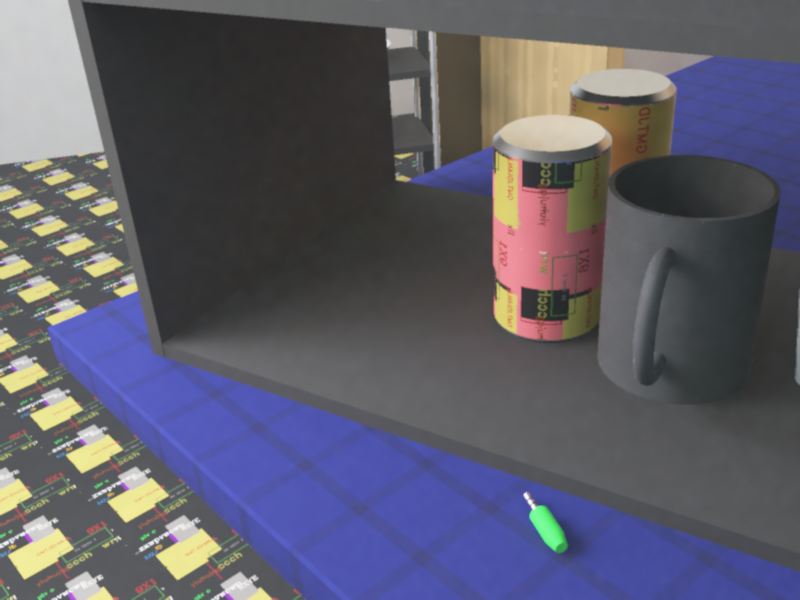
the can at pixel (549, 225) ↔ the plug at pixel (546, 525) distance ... 167 mm
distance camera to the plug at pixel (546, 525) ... 408 mm
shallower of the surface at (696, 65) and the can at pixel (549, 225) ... the can at pixel (549, 225)
